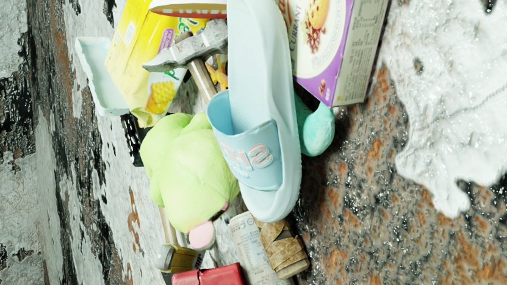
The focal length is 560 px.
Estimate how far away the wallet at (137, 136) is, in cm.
88.2
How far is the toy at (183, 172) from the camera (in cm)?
75.1
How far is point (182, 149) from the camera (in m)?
0.643
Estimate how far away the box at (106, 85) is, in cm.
96.0
